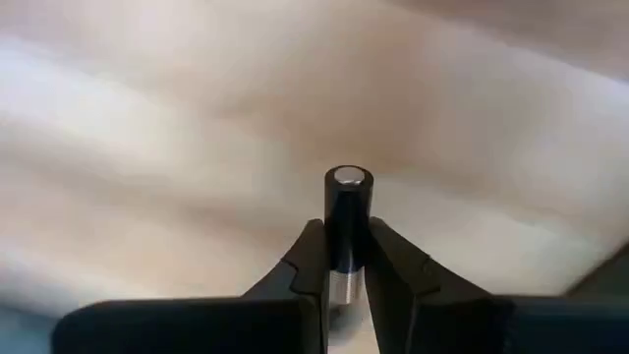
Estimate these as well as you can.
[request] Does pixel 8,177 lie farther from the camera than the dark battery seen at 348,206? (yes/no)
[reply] yes
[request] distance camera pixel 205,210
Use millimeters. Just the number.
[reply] 142
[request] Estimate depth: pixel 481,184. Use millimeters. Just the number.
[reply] 120
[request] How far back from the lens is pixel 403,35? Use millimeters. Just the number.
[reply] 100
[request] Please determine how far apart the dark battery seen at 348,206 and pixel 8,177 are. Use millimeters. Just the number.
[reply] 165
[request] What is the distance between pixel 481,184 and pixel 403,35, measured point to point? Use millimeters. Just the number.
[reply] 62
